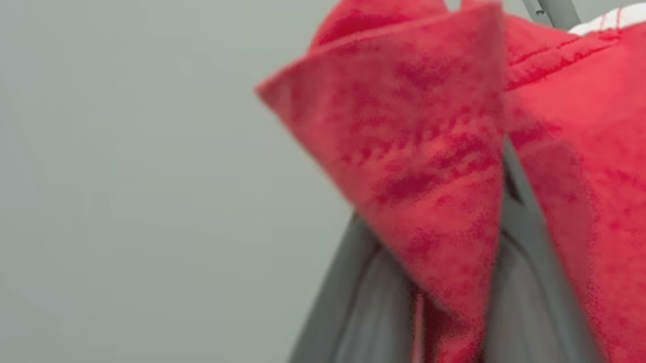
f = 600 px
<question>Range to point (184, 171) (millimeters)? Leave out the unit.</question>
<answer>523</answer>
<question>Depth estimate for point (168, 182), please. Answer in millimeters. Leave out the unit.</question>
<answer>518</answer>
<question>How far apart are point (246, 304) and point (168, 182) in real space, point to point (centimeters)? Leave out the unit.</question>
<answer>13.0</answer>
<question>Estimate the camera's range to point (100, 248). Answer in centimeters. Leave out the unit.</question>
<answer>50.2</answer>
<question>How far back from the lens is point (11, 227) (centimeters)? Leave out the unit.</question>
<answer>47.1</answer>
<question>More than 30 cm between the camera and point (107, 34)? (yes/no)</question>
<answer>Yes.</answer>
